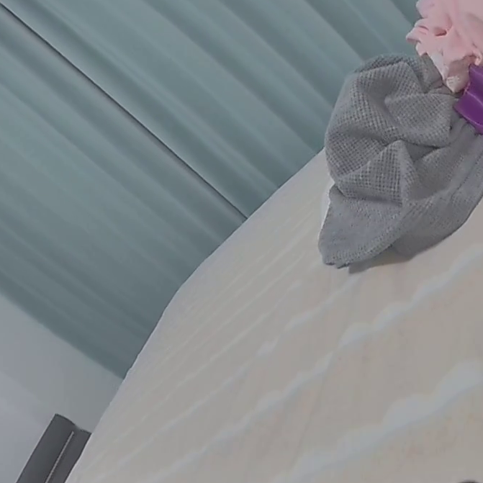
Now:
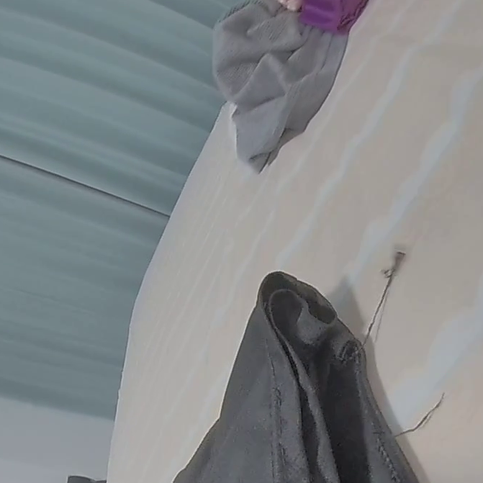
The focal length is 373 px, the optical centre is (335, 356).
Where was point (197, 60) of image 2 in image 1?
[331, 79]
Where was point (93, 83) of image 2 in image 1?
[222, 63]
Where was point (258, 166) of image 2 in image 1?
[340, 271]
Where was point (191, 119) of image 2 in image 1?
[305, 138]
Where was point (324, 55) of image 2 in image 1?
[469, 168]
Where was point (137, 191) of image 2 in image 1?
[225, 183]
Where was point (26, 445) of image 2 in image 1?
[31, 369]
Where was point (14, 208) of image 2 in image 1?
[105, 151]
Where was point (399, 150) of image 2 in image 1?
out of view
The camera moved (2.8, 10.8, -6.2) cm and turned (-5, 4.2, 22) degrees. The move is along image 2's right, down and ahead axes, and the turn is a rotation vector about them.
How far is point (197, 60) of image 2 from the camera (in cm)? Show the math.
Match in image 1: (331, 79)
Lens distortion: too large to triangulate
Estimated depth ≈ 110.3 cm
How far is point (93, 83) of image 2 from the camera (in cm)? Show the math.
Match in image 1: (222, 63)
Lens distortion: too large to triangulate
Estimated depth ≈ 103.6 cm
